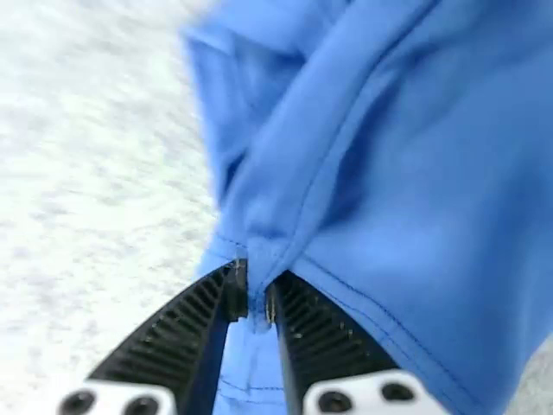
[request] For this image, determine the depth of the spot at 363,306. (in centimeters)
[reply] 15.0 centimeters
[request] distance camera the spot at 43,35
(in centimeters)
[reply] 13.0 centimeters
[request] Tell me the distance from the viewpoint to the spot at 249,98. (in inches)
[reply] 5.2 inches
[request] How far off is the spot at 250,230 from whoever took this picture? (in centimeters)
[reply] 13.8 centimeters
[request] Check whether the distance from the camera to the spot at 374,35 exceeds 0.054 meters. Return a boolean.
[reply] true
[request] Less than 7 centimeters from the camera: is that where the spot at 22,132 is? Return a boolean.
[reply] false
